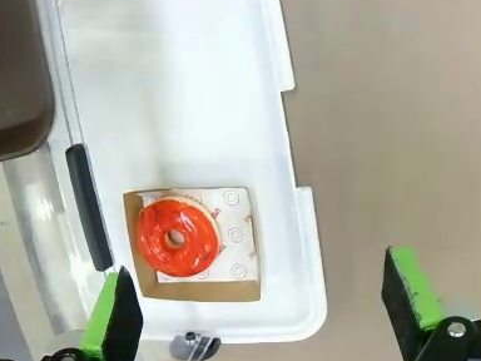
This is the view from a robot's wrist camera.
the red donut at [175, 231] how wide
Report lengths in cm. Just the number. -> 8.6
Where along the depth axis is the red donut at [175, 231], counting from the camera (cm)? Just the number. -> 46.6
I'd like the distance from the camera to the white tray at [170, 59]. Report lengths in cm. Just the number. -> 45.8
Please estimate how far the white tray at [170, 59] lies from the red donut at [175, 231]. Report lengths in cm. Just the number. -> 17.7
